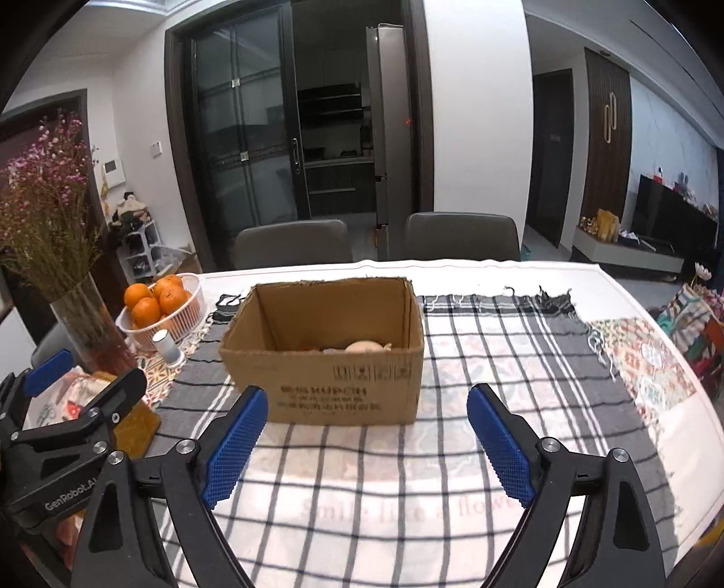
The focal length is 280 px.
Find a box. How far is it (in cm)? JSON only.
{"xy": [312, 386], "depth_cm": 31.2}
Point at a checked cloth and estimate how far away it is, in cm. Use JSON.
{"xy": [411, 505], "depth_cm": 26.8}
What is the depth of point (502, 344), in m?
0.47
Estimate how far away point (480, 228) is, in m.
0.78
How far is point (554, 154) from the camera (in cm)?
225.3
